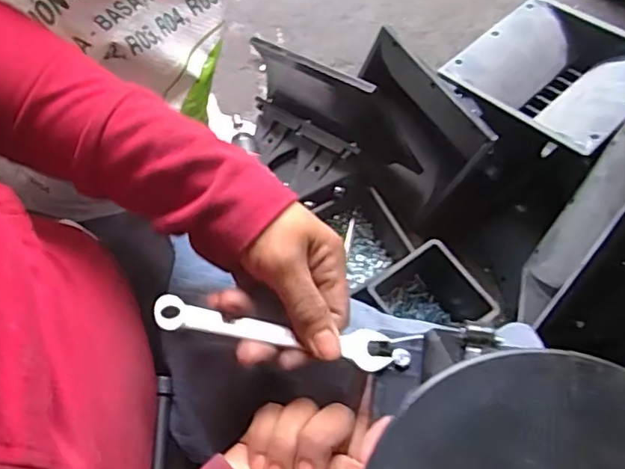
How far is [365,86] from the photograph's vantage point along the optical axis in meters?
0.725

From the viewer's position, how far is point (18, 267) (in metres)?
0.252

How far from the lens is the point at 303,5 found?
114.6 centimetres

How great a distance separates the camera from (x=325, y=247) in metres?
0.339

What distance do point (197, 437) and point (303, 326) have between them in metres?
0.129

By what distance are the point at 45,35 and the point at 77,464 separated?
266 millimetres

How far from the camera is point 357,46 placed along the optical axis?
1.087 meters

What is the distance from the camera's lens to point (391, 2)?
1.170 m

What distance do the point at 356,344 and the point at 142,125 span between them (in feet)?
0.593

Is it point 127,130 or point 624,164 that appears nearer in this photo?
point 127,130

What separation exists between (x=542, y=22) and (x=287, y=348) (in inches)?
30.89

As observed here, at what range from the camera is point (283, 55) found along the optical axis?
79.5 cm

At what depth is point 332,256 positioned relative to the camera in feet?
1.118

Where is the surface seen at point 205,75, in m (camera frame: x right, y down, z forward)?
(-0.104, -0.153, 0.541)

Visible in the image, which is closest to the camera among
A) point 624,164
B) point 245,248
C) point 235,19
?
point 245,248

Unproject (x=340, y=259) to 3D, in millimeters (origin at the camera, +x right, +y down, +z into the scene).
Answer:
(16, 15, 345)

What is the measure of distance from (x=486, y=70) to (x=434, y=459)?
2.564 feet

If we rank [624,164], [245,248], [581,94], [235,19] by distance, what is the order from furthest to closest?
1. [235,19]
2. [581,94]
3. [624,164]
4. [245,248]

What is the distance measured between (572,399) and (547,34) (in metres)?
0.845

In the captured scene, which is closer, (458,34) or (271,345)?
(271,345)

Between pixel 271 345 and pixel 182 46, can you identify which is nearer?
pixel 271 345

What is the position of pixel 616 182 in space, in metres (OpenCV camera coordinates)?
(0.367, -0.064, 0.738)

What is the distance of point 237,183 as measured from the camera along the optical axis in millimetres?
320
